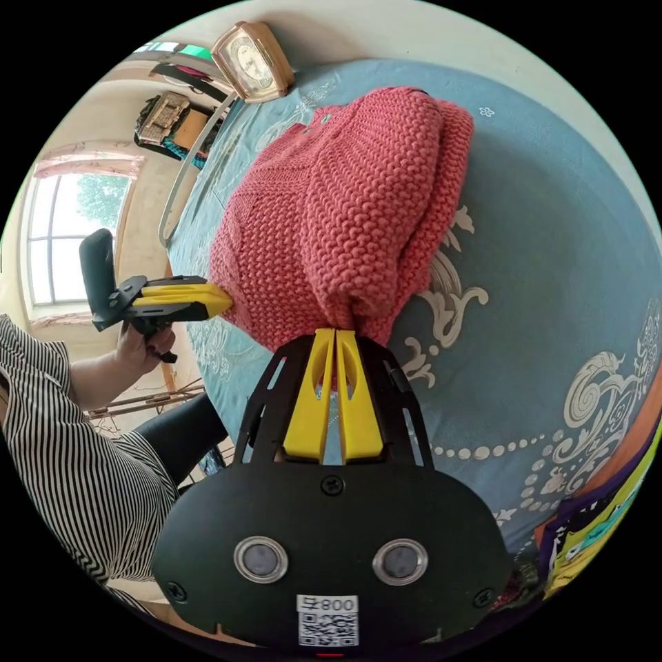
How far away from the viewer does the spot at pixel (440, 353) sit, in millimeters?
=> Depth: 179 millimeters.
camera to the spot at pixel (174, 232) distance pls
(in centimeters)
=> Estimated at 68.8 centimeters.
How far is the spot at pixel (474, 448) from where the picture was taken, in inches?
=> That's 6.2 inches.
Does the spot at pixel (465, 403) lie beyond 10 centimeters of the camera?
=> Yes.
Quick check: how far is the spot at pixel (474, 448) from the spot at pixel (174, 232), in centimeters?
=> Roughly 127.7 centimeters.
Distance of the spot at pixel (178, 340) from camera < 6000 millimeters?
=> Yes.
